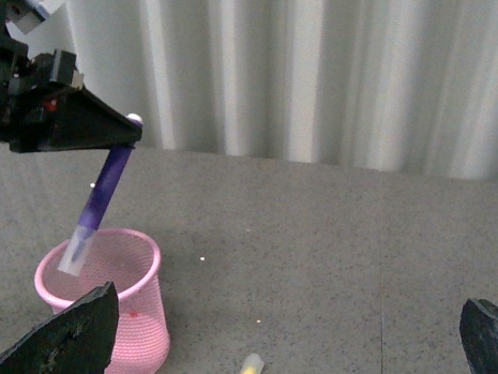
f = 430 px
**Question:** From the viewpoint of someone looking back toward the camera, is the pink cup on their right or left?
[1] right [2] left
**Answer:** 1

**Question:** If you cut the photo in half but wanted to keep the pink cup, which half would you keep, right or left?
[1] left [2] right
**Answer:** 1

